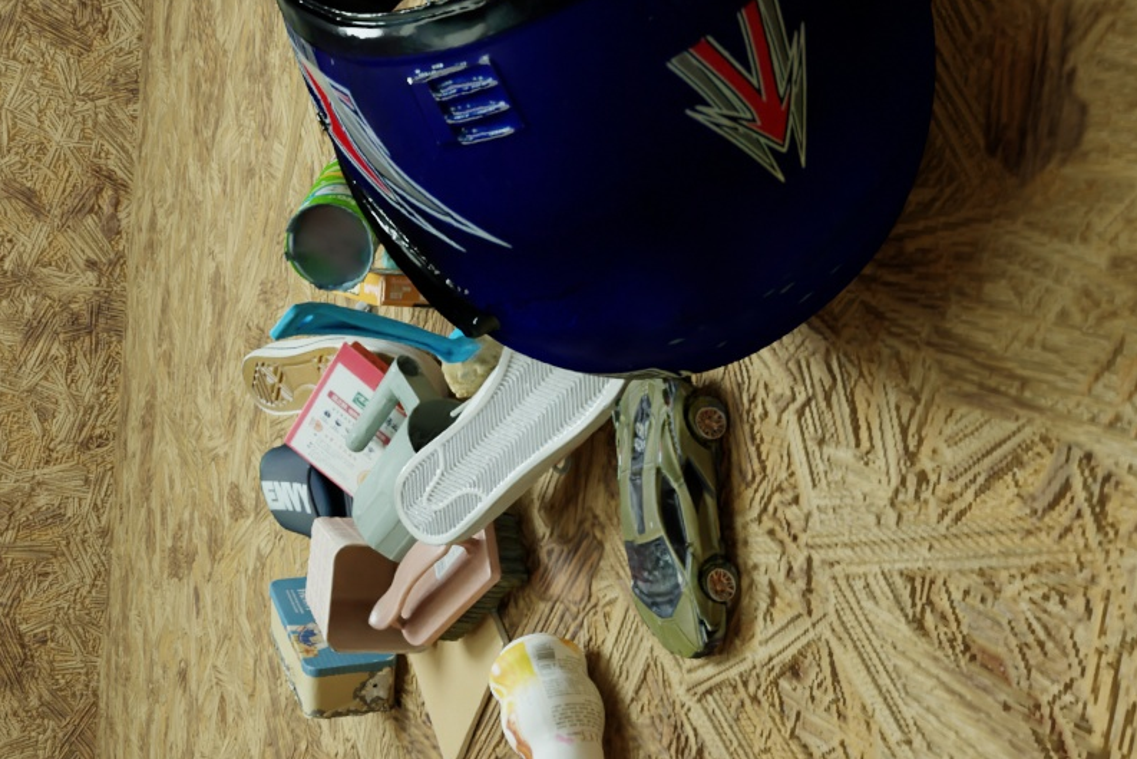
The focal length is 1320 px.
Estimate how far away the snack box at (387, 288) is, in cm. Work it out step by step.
Opposite edges: (336, 293), (420, 293)
Physical size across the view: about 7.0 cm
Apparent size = 420 - 336 = 84 px
Distance = focal length * physical size / apparent size = 1320 * 7.0 / 84 = 110.0 cm
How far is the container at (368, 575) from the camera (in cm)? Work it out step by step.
Opposite edges: (328, 517), (374, 652)
Physical size across the view: about 11.8 cm
Apparent size = sqrt((374 - 328)^2 + (652 - 517)^2) = 143 px
Distance = focal length * physical size / apparent size = 1320 * 11.8 / 143 = 108.9 cm
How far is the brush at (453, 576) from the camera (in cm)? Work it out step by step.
Opposite edges: (403, 640), (522, 530)
Physical size across the view: about 11.7 cm
Apparent size = sqrt((522 - 403)^2 + (640 - 530)^2) = 162 px
Distance = focal length * physical size / apparent size = 1320 * 11.7 / 162 = 95.3 cm
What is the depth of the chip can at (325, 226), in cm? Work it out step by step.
Opposite edges: (313, 182), (361, 282)
Physical size across the view: about 9.0 cm
Apparent size = sqrt((361 - 313)^2 + (282 - 182)^2) = 111 px
Distance = focal length * physical size / apparent size = 1320 * 9.0 / 111 = 107.0 cm
